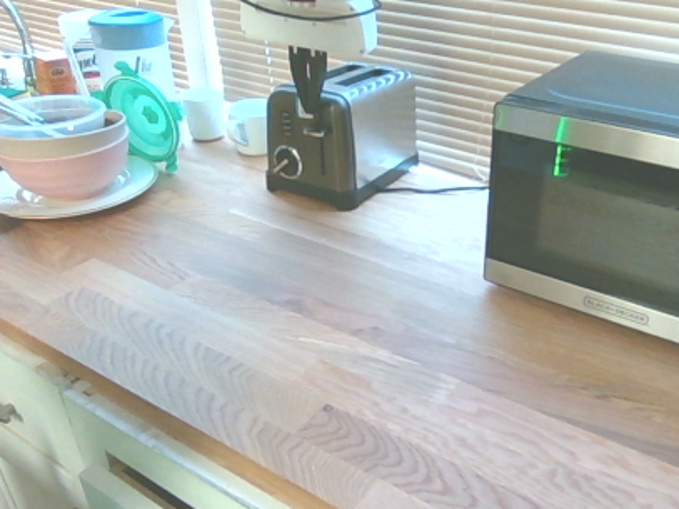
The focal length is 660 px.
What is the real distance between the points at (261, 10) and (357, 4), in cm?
15.6
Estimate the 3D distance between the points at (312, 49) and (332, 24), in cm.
5.5
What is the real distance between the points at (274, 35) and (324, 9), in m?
0.093
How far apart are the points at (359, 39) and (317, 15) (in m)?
0.067
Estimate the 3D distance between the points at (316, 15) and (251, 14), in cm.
10.4
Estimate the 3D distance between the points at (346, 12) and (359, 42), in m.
0.040
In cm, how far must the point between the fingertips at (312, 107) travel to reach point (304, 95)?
2.3
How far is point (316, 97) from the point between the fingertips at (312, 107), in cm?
2.6
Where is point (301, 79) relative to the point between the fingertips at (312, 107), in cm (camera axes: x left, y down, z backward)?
1.2, -3.4, 2.8
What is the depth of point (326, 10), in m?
0.861
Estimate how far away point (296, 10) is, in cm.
88.0
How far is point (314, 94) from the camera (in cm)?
93.8
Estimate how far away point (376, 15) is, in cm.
86.5
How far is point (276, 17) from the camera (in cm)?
89.4
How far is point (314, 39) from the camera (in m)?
0.886
